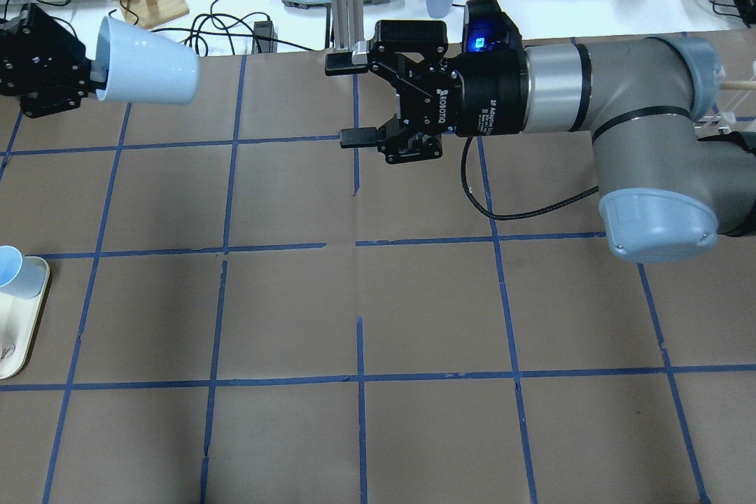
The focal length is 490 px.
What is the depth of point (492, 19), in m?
0.456
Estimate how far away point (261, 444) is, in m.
0.750
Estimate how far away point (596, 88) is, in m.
0.404
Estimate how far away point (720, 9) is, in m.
1.167
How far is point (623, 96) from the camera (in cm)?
39.9
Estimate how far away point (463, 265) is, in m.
0.860
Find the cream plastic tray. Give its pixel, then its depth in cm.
(8, 307), 86.6 cm
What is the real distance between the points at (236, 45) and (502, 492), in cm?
111.2
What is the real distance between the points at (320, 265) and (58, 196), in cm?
54.6
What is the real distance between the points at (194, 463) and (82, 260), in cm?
42.9
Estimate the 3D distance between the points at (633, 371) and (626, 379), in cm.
1.8
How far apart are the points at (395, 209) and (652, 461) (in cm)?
55.9
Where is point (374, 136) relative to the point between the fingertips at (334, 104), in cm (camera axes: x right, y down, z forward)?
3.9, 2.4, 3.1
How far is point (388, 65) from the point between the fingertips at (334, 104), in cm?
7.4
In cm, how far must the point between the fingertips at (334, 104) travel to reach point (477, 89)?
13.3
